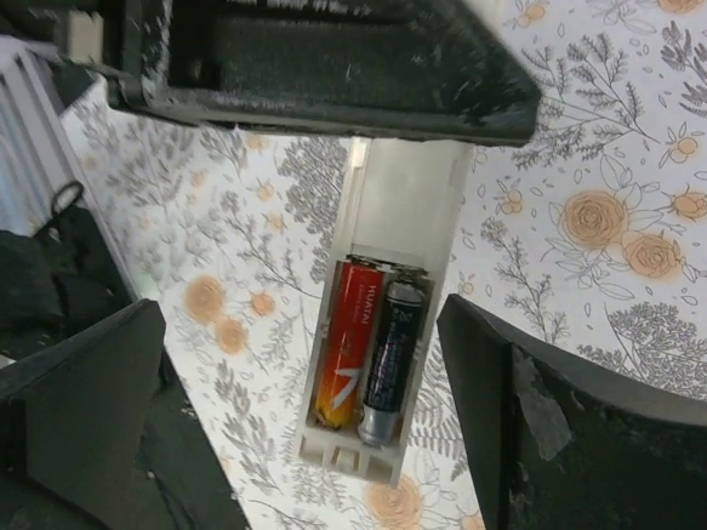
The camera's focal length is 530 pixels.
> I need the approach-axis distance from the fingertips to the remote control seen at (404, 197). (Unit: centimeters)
0.8 cm
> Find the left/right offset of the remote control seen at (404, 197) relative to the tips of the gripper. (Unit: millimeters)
Right by 25 mm
